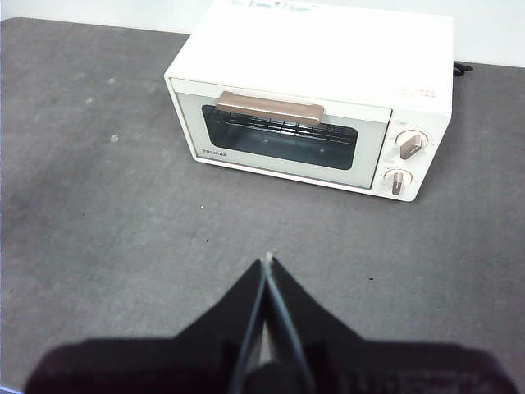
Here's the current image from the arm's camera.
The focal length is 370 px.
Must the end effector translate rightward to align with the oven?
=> Yes.
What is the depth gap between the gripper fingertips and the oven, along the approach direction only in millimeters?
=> 346 millimetres.
